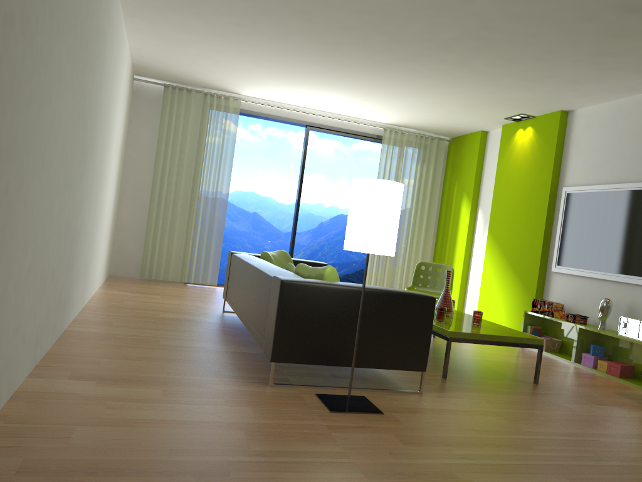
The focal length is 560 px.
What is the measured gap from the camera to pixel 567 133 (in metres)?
6.21

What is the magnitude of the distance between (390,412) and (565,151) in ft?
14.4

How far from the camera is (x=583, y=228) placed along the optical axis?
5750 mm

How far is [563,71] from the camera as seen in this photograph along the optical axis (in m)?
4.95

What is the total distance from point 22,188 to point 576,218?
5.32m

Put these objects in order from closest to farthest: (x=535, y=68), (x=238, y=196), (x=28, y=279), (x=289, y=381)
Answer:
(x=28, y=279), (x=289, y=381), (x=535, y=68), (x=238, y=196)

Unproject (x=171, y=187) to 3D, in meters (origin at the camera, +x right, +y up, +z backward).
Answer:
(-1.98, 0.70, -7.34)

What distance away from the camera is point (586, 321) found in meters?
5.44

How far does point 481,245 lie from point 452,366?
3434mm

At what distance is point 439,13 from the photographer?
4.09 metres

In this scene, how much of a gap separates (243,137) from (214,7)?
9405mm

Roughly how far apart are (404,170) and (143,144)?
371cm

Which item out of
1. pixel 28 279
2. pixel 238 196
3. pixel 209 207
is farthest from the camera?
pixel 238 196

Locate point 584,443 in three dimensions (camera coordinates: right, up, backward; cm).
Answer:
(139, -107, -295)

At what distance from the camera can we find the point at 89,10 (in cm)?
326

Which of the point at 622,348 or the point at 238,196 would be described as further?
the point at 238,196

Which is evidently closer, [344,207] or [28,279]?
[28,279]

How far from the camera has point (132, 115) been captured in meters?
7.30

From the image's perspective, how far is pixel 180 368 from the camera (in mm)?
3349

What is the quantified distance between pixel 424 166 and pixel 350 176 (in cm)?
600

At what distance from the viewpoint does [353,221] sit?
298 centimetres

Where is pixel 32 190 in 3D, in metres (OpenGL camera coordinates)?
(-1.26, 0.22, -2.42)

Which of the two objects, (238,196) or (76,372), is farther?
(238,196)
